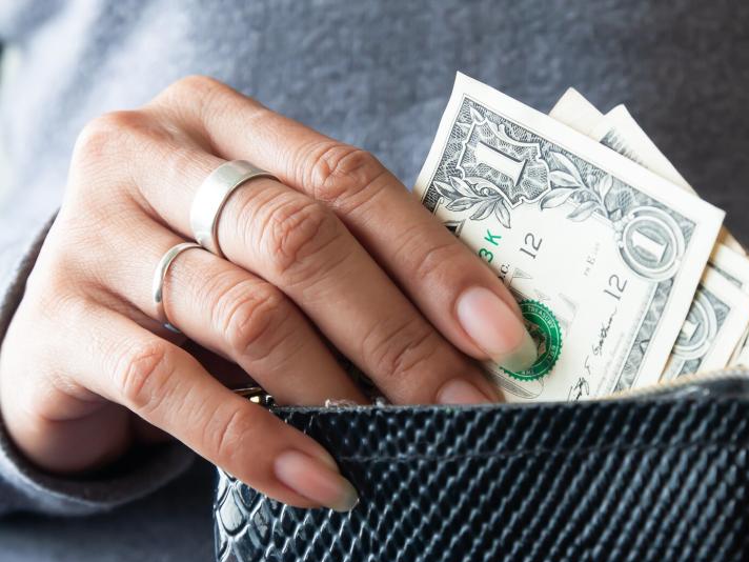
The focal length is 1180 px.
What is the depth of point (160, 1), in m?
0.343
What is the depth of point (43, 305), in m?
0.272
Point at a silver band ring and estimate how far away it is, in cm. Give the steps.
Pixel: (218, 199)
Edge pixels: (195, 238), (243, 160)
Size in the image = √((243 - 195)² + (238 - 160)²) = 92 px
Real size ≈ 2.0 cm
Distance = focal length × real size / size in the image = 1180 × 2.0 / 92 = 25.7 cm
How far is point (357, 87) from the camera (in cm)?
33.6
